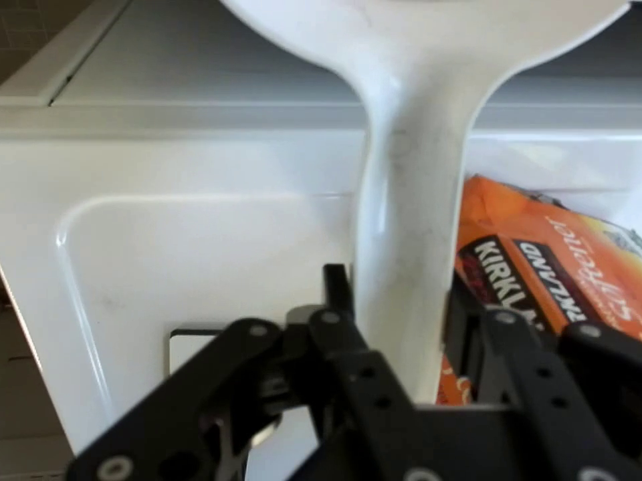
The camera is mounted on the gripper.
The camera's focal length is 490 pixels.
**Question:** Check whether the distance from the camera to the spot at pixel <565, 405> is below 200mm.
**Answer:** yes

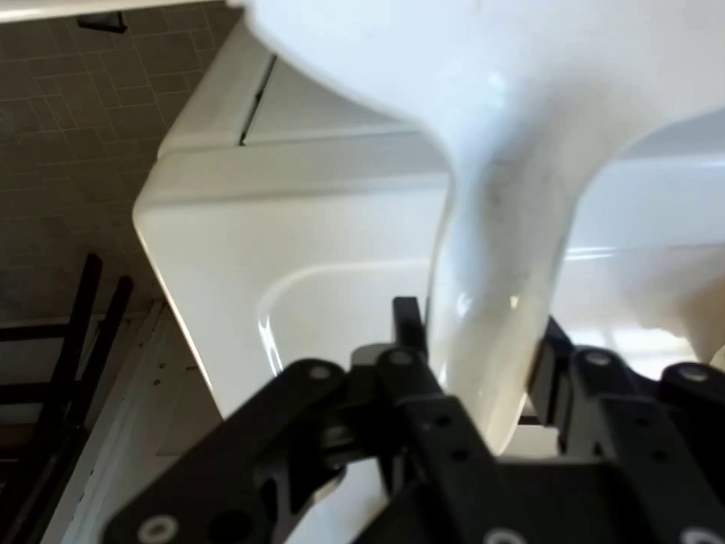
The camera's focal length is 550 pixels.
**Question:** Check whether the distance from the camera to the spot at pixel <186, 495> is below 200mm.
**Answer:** yes

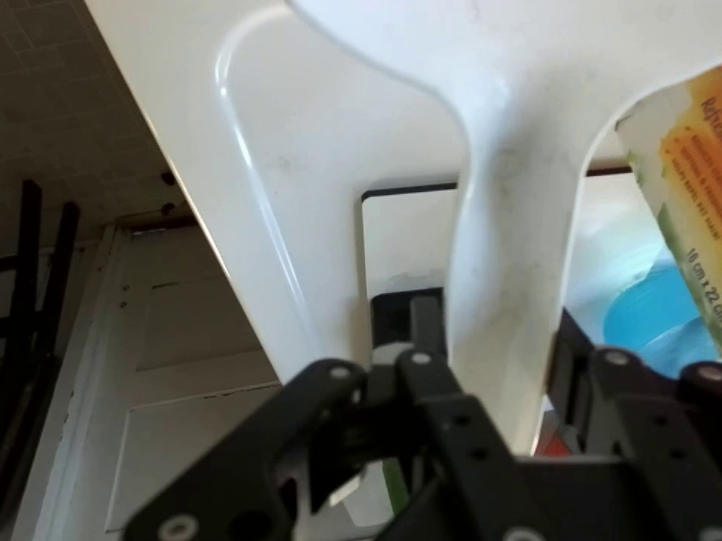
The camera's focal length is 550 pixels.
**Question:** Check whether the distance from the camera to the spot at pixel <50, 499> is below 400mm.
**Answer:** no

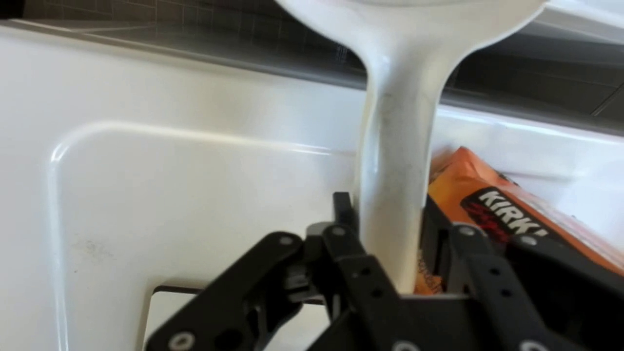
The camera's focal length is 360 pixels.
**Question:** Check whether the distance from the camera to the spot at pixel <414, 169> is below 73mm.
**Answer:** no

